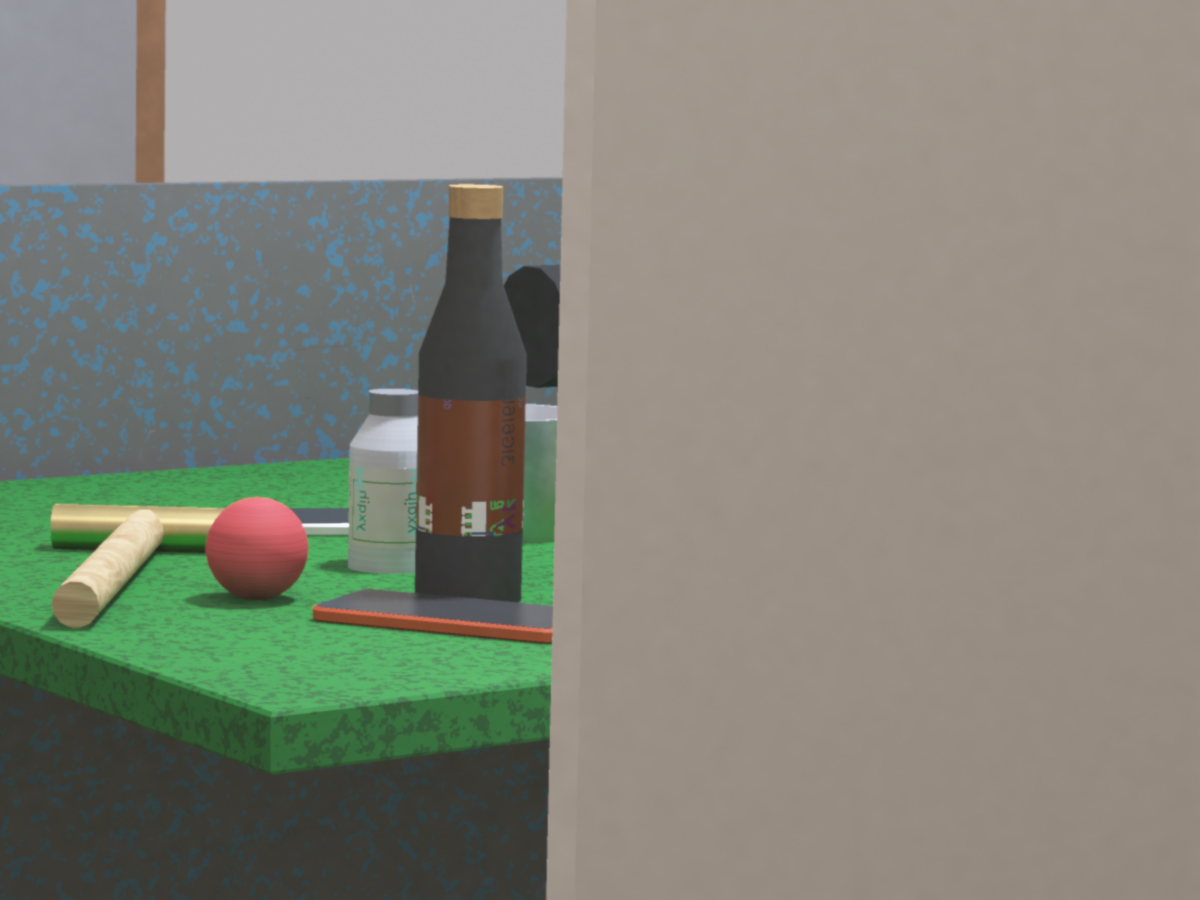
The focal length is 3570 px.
distance from camera to the hammer @ (119,550) (m):
1.99
the phone @ (440,615) distance from viewpoint (m):
1.90
far object the surface at (206,277) vs the ball @ (257,548):
surface at (206,277)
camera-to-surface at (430,596) distance (m):
1.96
camera distance the surface at (414,315) minus the surface at (453,476) (m):
0.67
the bottle @ (471,417) depth from viewpoint (m):
1.96
viewer distance to the surface at (351,517) (m):
2.09
